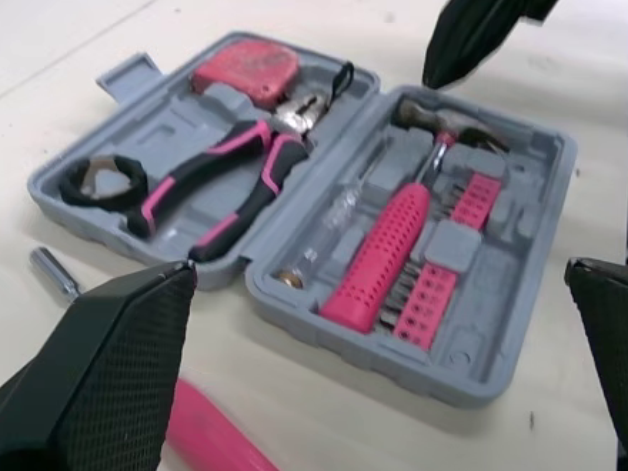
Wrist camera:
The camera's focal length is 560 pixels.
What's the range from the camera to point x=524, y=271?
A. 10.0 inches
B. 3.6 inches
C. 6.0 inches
A. 10.0 inches
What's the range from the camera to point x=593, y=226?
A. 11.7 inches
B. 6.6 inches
A. 11.7 inches
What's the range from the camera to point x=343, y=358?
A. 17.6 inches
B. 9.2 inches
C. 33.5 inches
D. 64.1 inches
B. 9.2 inches
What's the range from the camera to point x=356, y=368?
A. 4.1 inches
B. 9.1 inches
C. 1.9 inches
B. 9.1 inches
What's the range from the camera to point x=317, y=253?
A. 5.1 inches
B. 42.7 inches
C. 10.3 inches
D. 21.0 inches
C. 10.3 inches
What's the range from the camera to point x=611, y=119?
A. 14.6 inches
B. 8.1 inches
A. 14.6 inches
